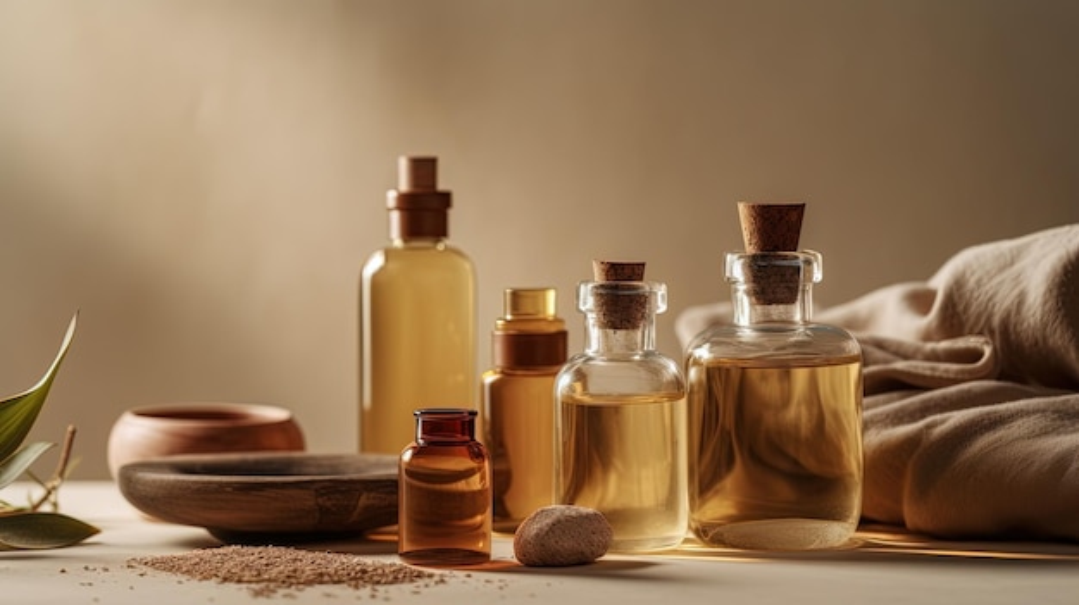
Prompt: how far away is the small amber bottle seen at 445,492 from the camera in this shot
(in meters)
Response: The distance between the lens and the small amber bottle seen at 445,492 is 0.932 m.

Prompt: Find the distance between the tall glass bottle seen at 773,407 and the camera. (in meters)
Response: From the viewpoint of this photo, the tall glass bottle seen at 773,407 is 0.960 m away.

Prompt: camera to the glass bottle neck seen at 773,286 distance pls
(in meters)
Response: Looking through the camera, the glass bottle neck seen at 773,286 is about 0.971 m away.

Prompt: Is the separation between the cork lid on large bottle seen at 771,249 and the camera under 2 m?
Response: yes

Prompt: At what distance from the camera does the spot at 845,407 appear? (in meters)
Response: The depth of the spot at 845,407 is 0.964 m.

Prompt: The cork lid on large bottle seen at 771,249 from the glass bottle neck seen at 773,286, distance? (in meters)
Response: From the cork lid on large bottle seen at 771,249 to the glass bottle neck seen at 773,286 it is 0.015 m.

